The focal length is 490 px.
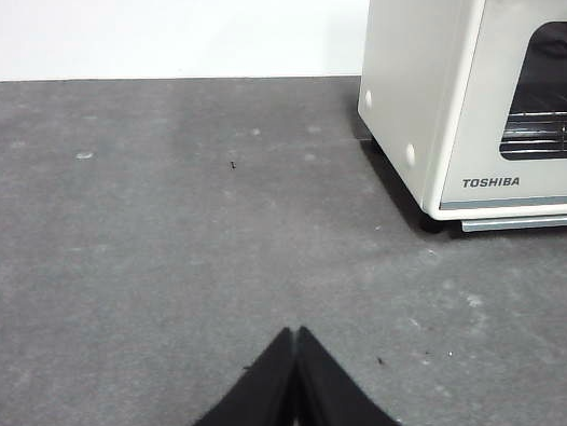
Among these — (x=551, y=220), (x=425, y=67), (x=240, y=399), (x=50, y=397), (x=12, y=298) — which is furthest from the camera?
(x=551, y=220)

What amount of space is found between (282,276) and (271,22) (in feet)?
1.52

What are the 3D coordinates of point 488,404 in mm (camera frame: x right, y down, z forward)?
(105, 98, 247)

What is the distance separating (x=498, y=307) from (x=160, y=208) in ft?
0.87

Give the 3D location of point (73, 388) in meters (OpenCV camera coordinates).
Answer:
(-0.107, 0.090, 0.253)

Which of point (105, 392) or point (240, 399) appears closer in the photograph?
point (240, 399)

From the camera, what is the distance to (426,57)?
0.33m

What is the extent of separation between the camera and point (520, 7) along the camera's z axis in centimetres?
27.1

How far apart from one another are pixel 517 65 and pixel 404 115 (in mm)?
98

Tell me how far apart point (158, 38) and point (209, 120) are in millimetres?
184

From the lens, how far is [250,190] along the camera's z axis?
0.43 m

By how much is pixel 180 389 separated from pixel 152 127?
35.9 cm

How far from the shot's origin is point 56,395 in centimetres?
25.0

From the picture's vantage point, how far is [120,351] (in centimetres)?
27.5

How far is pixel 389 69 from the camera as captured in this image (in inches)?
16.01

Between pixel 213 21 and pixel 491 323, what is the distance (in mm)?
542

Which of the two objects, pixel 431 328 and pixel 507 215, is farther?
pixel 507 215

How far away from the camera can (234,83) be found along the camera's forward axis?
68.4 centimetres

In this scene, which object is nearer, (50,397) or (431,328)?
(50,397)

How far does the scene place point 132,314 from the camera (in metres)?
0.30

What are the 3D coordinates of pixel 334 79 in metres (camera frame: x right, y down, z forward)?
(0.074, -0.194, 0.713)

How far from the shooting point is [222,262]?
0.34 meters

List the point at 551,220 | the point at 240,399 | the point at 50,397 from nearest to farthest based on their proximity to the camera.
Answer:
the point at 240,399
the point at 50,397
the point at 551,220
